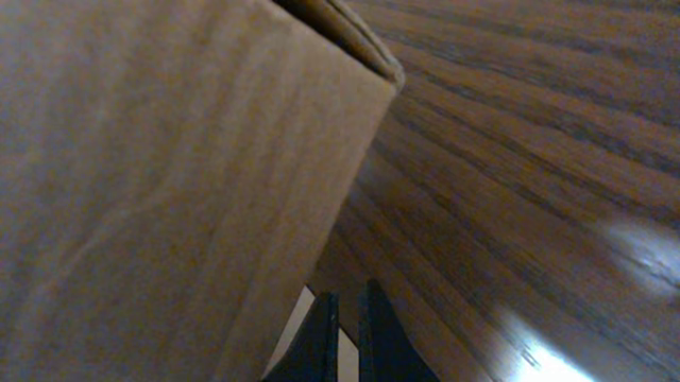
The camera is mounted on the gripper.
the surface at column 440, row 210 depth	90 mm
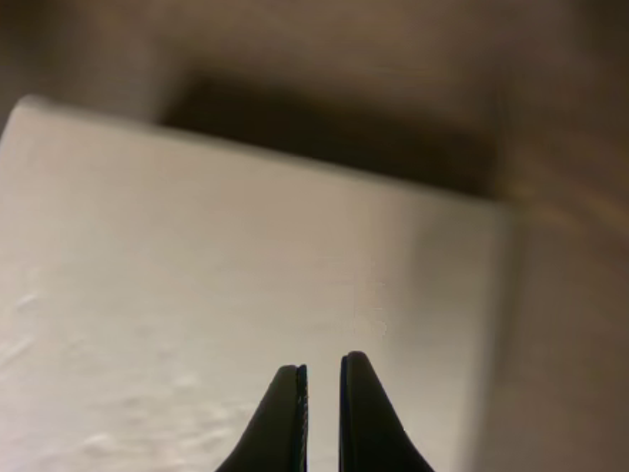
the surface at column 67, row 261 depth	171 mm
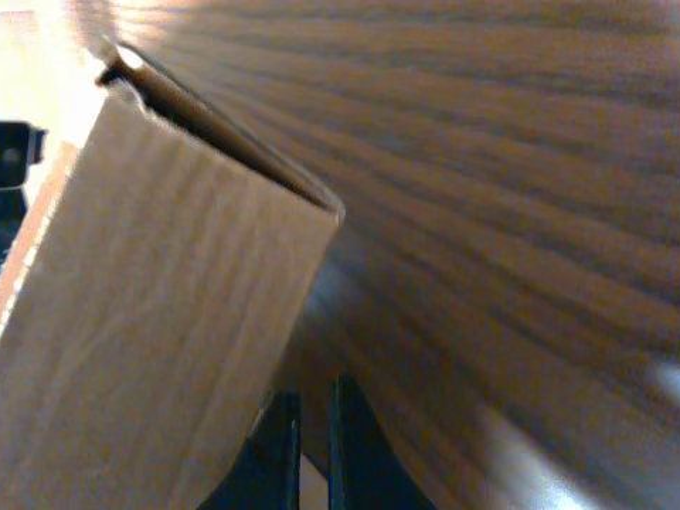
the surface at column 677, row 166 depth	49 mm
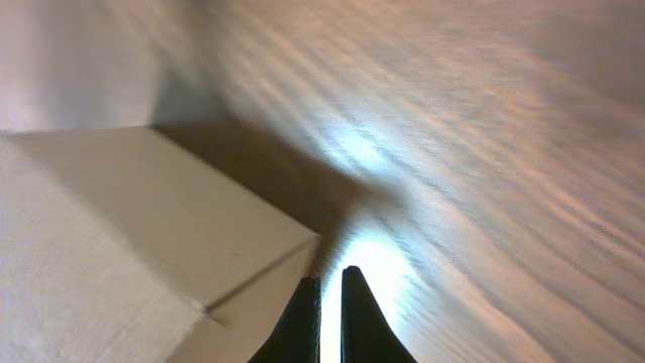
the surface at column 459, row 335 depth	188 mm
